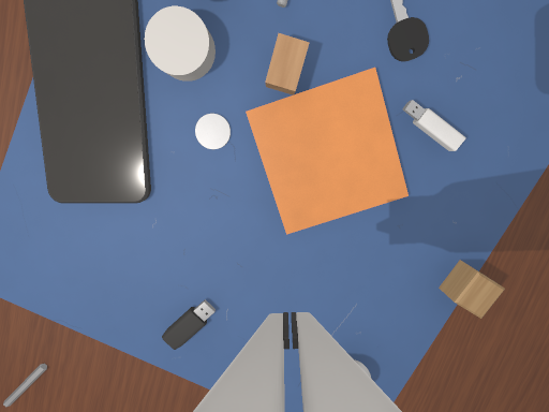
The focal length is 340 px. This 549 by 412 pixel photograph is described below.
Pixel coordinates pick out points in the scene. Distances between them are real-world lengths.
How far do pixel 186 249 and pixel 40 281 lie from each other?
120 mm

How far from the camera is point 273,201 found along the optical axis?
0.852 feet

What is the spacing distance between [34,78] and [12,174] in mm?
74

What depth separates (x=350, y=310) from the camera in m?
0.276

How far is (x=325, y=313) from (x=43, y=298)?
22.6cm

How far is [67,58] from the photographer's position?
0.765ft

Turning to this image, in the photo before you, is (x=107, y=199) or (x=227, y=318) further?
(x=227, y=318)

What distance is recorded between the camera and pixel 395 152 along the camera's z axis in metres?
0.247

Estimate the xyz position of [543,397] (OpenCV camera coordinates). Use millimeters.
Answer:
(227, 162, 291)

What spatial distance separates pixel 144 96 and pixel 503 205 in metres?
0.276

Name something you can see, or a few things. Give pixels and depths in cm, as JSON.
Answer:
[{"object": "tile", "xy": [328, 151], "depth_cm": 24.7}, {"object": "plug", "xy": [188, 325], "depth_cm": 26.8}, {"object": "cap", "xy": [179, 43], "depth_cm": 21.7}, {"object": "block", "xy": [286, 63], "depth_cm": 22.1}, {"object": "coin", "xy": [212, 131], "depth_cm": 24.8}, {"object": "phone", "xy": [90, 99], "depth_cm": 23.8}]

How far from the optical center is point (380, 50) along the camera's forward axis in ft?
0.785

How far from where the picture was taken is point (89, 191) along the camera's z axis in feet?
0.822

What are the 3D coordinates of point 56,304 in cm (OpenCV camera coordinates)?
(-17.5, 7.9, 27.6)

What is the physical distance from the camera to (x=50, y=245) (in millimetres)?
267

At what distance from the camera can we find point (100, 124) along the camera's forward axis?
241 mm
